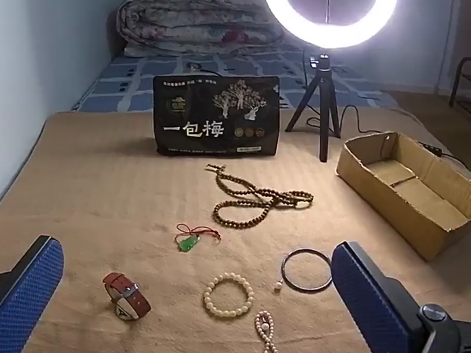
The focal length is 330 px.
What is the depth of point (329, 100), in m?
0.595
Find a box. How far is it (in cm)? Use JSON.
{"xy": [426, 200], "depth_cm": 46.8}
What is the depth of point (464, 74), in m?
1.645
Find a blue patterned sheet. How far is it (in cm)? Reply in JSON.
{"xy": [123, 85], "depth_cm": 102.0}
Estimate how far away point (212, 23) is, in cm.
126.6
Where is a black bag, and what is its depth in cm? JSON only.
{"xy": [203, 114], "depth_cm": 60.0}
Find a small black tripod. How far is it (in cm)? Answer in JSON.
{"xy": [323, 81], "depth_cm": 59.1}
